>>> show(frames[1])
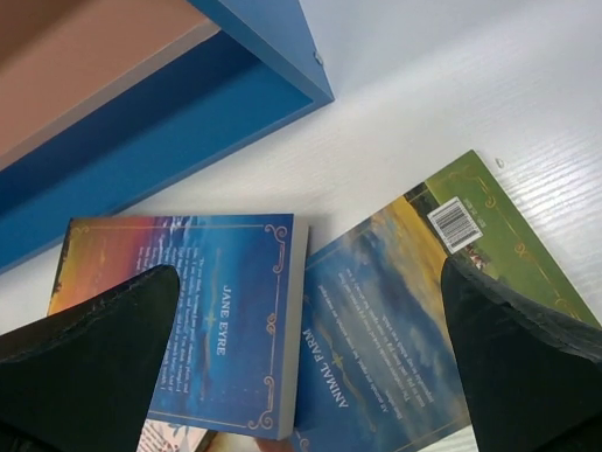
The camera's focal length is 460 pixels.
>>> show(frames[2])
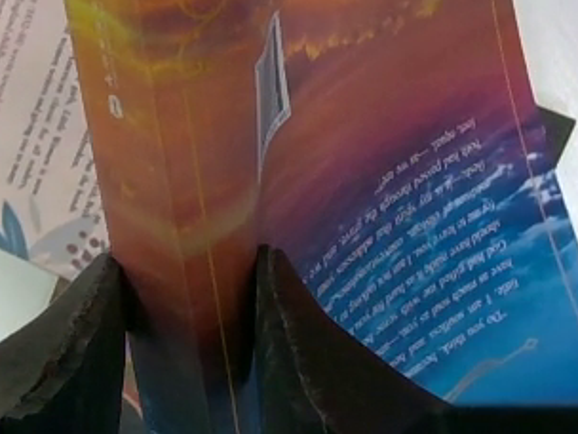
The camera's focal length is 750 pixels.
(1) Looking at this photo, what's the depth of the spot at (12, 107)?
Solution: 236 millimetres.
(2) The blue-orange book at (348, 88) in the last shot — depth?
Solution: Close to 176 millimetres.
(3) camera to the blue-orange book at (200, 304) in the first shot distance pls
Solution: About 332 millimetres from the camera.
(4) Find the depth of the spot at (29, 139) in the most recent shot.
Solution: That's 238 millimetres.
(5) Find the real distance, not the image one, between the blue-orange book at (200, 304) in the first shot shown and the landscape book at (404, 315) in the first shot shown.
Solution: It's about 142 millimetres.
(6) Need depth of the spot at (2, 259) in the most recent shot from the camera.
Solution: I'd estimate 278 millimetres.
